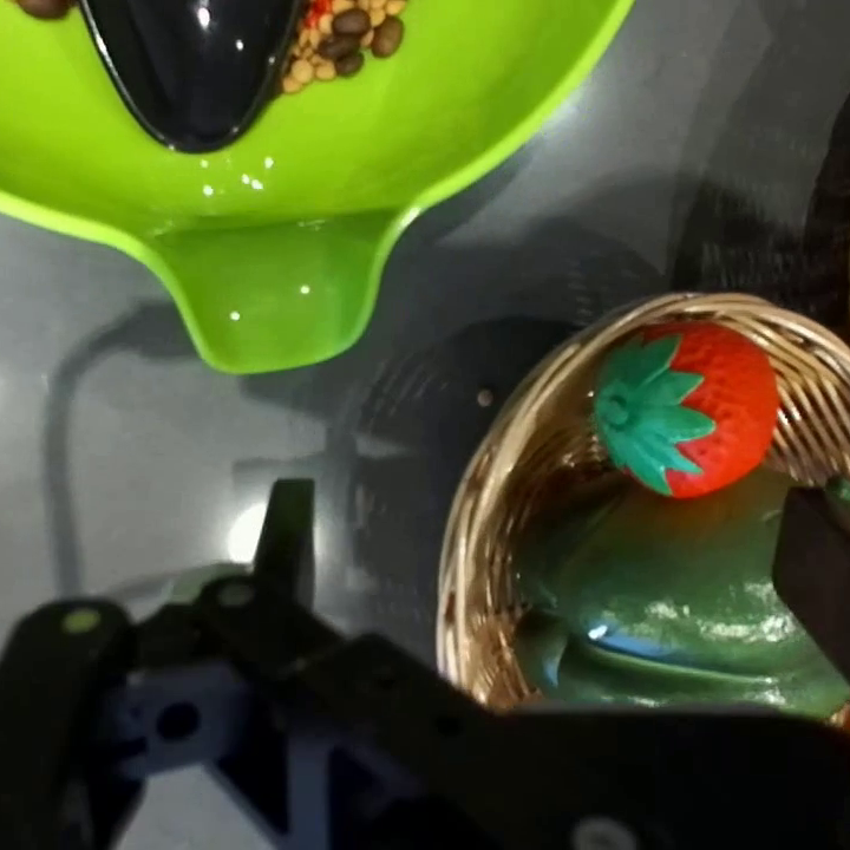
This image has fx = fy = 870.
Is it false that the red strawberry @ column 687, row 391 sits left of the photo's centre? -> yes
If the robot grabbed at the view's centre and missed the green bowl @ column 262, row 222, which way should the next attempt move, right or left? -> left
